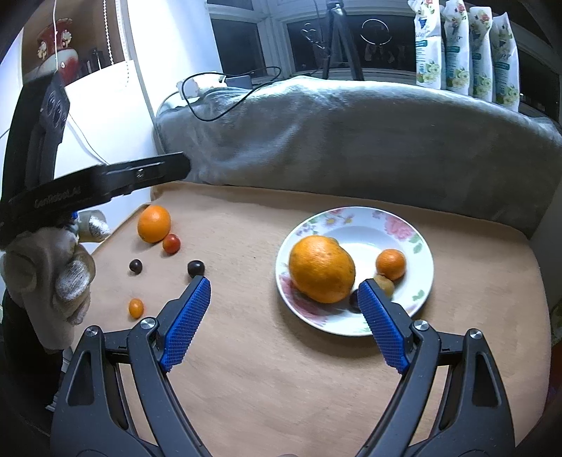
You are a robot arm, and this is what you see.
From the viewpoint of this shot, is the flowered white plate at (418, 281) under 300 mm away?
yes
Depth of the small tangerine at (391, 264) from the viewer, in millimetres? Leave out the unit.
208
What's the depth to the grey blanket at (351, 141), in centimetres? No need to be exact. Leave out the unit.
27
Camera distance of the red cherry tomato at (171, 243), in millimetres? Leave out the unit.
329
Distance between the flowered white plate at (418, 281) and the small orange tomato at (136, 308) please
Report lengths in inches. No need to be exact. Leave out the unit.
14
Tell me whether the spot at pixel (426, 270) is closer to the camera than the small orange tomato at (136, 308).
yes
